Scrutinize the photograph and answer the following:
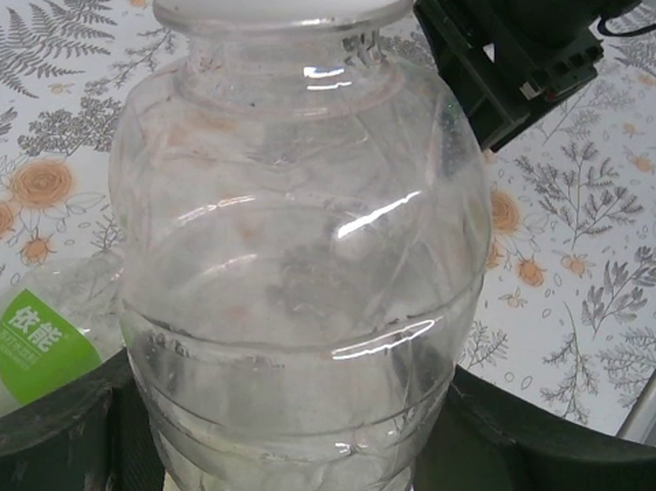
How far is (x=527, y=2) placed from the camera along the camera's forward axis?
0.32 m

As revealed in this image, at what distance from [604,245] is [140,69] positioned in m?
0.39

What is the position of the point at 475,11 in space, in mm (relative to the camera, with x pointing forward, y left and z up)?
(333, -87, 139)

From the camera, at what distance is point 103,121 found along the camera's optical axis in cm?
39.2

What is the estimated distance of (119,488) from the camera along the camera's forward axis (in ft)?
0.31

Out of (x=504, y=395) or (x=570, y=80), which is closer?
(x=504, y=395)

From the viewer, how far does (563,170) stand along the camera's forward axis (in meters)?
0.46

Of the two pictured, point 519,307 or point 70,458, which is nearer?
point 70,458

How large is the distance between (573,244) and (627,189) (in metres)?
0.09

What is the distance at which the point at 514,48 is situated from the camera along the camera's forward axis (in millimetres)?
326

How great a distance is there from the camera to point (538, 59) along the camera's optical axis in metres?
0.33

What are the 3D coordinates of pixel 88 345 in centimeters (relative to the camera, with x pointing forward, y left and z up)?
(25.4, 11.9, -5.0)

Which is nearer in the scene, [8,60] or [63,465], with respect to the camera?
[63,465]

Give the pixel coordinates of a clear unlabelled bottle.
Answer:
(300, 257)

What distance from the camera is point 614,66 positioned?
546 mm

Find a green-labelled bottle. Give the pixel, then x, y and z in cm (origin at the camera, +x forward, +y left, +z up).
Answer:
[0, 354], at (23.4, 15.2, -5.1)

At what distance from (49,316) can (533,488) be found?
24.7 cm

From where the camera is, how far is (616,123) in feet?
1.64

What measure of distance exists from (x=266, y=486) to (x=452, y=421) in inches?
1.44
